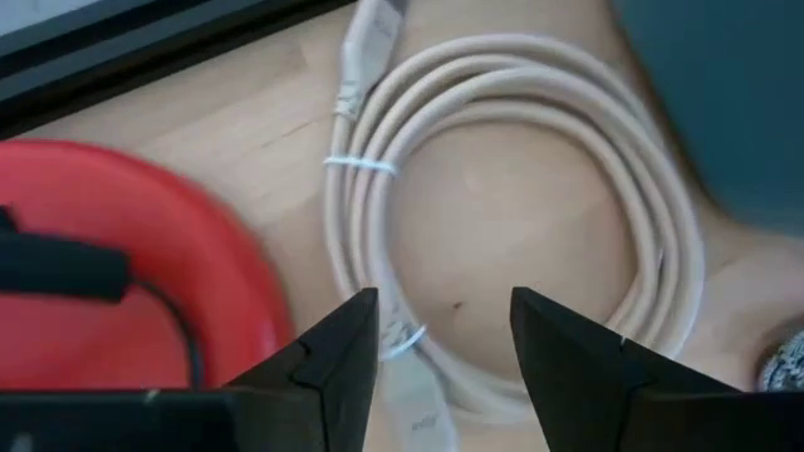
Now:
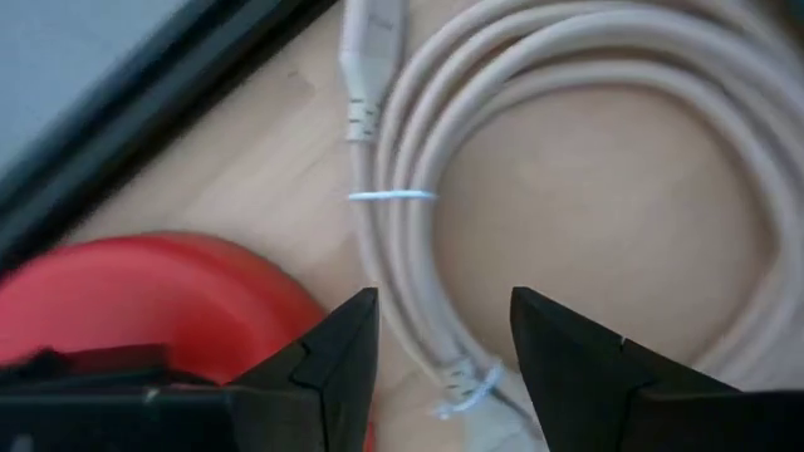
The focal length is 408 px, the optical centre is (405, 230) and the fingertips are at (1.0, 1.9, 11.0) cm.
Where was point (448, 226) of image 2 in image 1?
[401, 206]
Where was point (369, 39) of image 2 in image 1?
[370, 39]
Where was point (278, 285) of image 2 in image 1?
[240, 225]
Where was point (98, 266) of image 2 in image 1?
[62, 164]
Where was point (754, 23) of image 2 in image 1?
[636, 104]
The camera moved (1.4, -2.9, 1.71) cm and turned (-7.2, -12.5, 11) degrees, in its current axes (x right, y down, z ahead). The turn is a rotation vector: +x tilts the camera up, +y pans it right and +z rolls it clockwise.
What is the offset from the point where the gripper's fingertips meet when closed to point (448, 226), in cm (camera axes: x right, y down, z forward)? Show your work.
Match in image 1: (401, 206)
Lens distortion: small
With the camera's turn undone = (401, 206) rotated by (7.2, 12.5, -11) degrees = (482, 145)
Parallax in y = 145 - 226 = -81 px
Pixels from centre = 145 - 230 = -85 px
Depth = (focal length · move down - pixels from centre · move ahead) / parallax = (408 · (-2.9) - (-85) · 1.71) / (-81) = (-1183.2 - (-145.35)) / (-81) = -1037.85 / (-81) = 12.8 cm
Right of the camera = (x - centre x) · depth / focal length = (448 - 405) · 12.8 / 408 = 1.3 cm
Down from the camera = (y - centre y) · depth / focal length = (226 - 230) · 12.8 / 408 = -0.1 cm
From the fingertips = (right, down, depth) - fingertips = (1.3, -0.1, 12.8) - (1.0, 1.9, 11.0) = (0.3, -2.0, 1.8) cm
Is that point where the fingertips would close? no
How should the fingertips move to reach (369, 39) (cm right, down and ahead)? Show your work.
Match in image 1: (370, 39)
Lens distortion: small
With the camera's turn undone = (370, 39) rotated by (7.2, 12.5, -11) degrees = (416, -24)
Parallax in y = -24 - 39 = -63 px
Pixels from centre = -24 - 230 = -254 px
Depth = (focal length · move down - pixels from centre · move ahead) / parallax = (408 · (-2.9) - (-254) · 1.71) / (-63) = (-1183.2 - (-434.34)) / (-63) = -748.86 / (-63) = 11.9 cm
Right of the camera = (x - centre x) · depth / focal length = (369 - 405) · 11.9 / 408 = -1.1 cm
Down from the camera = (y - centre y) · depth / focal length = (39 - 230) · 11.9 / 408 = -5.6 cm
From the fingertips = (right, down, depth) - fingertips = (-1.1, -5.6, 11.9) - (1.0, 1.9, 11.0) = (-2.1, -7.5, 0.9) cm
Is that point where the fingertips would close? no
